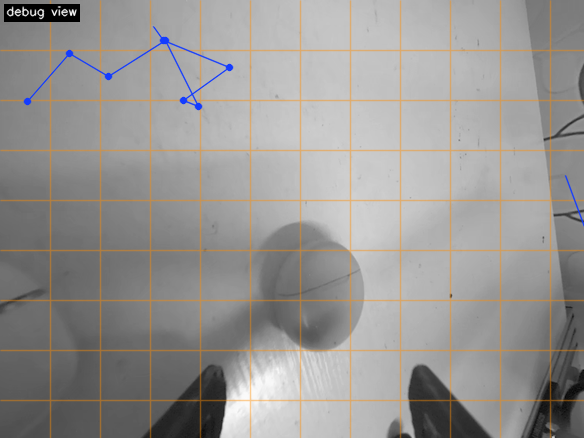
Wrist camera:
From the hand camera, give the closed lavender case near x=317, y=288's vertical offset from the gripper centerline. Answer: 14 millimetres up
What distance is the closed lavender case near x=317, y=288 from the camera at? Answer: about 117 millimetres
